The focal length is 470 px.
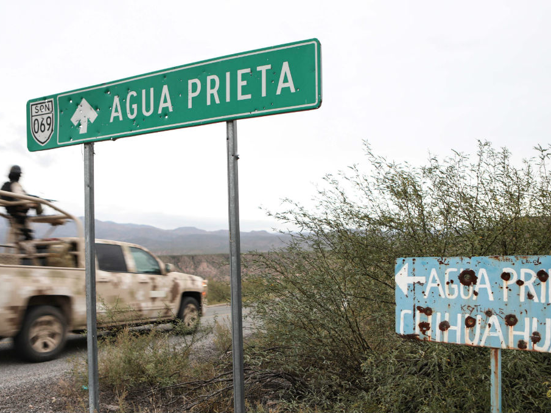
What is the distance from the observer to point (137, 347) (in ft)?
16.7

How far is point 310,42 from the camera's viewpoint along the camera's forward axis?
268 cm

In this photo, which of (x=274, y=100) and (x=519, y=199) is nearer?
(x=274, y=100)

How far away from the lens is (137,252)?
8417 mm

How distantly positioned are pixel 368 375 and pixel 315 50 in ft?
8.08

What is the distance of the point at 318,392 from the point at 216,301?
47.9 ft

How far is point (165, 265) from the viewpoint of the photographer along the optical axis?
884 cm

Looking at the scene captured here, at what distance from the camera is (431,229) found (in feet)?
12.8

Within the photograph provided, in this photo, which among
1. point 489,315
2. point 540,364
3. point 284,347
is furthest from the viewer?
point 284,347

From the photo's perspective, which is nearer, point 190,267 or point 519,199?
point 519,199

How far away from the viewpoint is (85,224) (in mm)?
3516

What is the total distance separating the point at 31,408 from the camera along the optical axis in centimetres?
425

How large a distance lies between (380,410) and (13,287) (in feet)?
15.9

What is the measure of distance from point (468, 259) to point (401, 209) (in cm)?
155

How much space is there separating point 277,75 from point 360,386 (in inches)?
105

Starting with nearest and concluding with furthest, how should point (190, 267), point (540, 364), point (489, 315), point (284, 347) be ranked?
point (489, 315) → point (540, 364) → point (284, 347) → point (190, 267)

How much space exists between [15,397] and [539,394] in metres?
4.58

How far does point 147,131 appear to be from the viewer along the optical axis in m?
3.20

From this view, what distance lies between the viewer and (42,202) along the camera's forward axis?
6.49 meters

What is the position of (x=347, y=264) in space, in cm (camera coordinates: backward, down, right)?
(-406, 51, 63)

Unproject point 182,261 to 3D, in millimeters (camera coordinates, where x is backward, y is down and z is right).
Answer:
(-30342, 3563, -6058)

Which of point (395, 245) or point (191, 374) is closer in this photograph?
point (395, 245)

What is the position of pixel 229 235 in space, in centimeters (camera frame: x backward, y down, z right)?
(-277, 17, -27)
